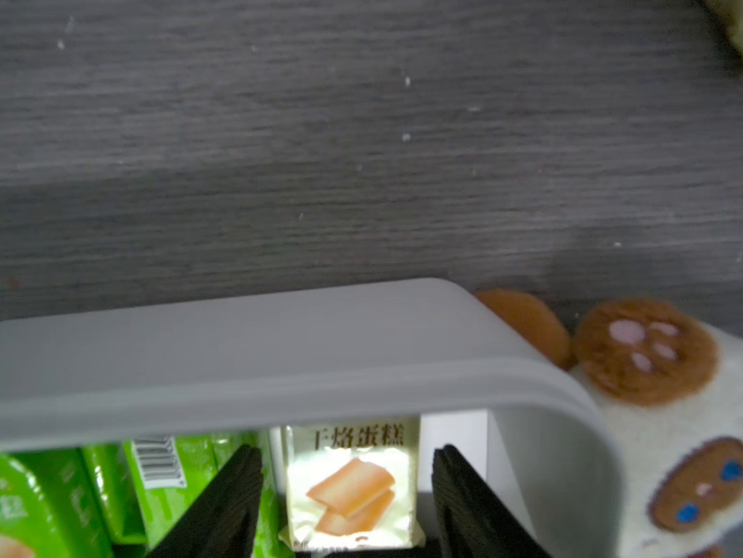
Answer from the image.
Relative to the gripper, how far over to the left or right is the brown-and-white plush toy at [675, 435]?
Right by 0.082 metres.

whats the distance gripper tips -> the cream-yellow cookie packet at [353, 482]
0.015 metres.

